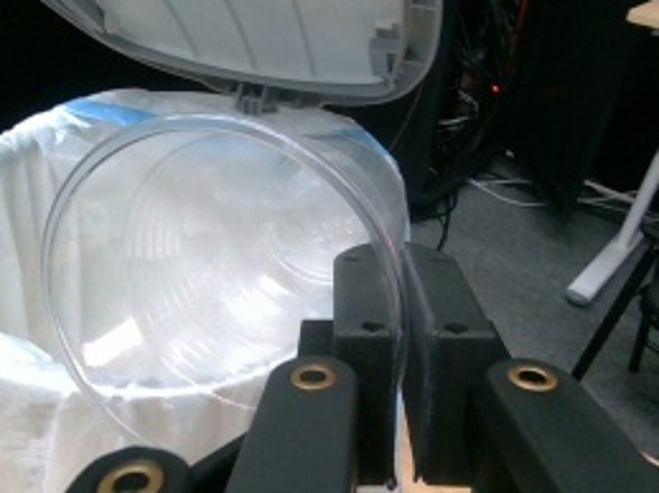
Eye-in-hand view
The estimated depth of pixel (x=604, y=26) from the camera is 144 cm.
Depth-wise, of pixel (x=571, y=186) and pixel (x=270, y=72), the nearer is pixel (x=270, y=72).
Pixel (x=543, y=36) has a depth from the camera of 173 cm.
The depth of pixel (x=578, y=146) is 160 cm.
